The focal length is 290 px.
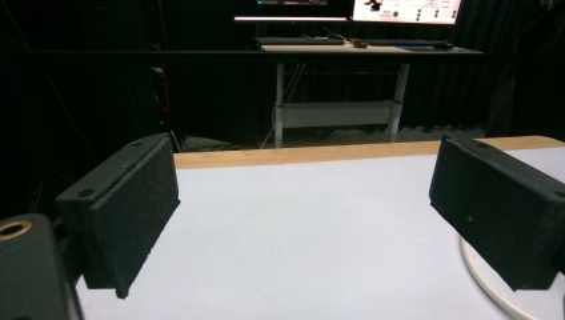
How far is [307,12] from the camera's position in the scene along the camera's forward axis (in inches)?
60.36

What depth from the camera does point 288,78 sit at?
6.892 feet

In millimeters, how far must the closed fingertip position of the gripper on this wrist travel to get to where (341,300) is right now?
149

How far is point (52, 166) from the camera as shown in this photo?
1033 millimetres

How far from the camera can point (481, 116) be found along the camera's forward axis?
2682mm

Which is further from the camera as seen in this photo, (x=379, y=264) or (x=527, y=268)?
(x=379, y=264)

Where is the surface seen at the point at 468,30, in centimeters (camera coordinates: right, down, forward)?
(153.1, -105.8, 234.0)

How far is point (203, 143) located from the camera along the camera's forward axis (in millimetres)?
2193

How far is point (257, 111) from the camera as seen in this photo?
2.070 m

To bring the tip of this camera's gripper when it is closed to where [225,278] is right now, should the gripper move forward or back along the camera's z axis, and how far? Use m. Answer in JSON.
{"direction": "forward", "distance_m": 0.121}

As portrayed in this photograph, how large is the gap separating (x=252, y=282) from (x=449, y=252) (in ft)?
0.603

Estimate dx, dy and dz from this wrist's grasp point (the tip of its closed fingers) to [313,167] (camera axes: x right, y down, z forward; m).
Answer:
(0.036, 0.005, 0.306)

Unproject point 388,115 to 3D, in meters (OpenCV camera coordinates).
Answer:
(0.715, -0.294, 1.922)

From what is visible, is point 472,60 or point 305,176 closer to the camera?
point 305,176

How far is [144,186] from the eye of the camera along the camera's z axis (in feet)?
0.256

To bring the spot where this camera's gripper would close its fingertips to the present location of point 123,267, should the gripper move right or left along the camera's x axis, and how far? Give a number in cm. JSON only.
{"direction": "left", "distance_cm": 4.8}

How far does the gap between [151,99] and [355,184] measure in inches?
50.85

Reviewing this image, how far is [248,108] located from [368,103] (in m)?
0.788

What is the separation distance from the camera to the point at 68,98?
111.6 cm

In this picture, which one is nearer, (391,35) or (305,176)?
(305,176)

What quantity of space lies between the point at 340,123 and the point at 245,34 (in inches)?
32.03

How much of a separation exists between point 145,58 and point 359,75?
5.335 ft

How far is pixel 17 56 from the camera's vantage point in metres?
0.907

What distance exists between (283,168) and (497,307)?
0.271 meters

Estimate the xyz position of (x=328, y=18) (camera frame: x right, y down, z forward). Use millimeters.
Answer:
(256, -767, 1559)

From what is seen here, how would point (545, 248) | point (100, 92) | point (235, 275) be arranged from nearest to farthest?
point (545, 248) < point (235, 275) < point (100, 92)

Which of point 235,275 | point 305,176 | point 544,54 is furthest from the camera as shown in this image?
point 544,54
